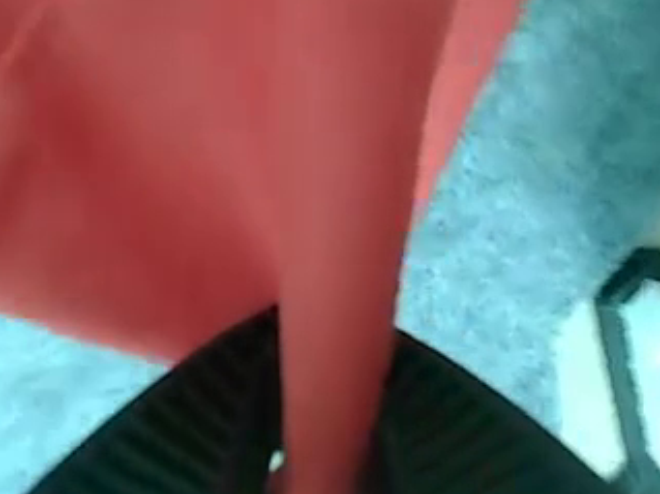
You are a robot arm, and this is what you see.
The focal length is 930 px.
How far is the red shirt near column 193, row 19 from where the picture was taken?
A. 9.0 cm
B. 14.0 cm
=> B.
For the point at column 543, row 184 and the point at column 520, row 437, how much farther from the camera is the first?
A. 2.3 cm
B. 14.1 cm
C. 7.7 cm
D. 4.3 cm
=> C.
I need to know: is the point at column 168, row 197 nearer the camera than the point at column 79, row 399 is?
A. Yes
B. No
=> A.
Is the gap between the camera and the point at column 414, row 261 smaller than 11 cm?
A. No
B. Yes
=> A.
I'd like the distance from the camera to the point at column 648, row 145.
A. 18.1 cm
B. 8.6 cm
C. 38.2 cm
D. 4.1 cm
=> A.
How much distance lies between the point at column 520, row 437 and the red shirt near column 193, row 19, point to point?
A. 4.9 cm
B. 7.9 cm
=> B.
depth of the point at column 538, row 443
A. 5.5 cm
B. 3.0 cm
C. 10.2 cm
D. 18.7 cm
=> C.
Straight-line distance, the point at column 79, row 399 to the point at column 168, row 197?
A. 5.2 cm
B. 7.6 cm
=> A.
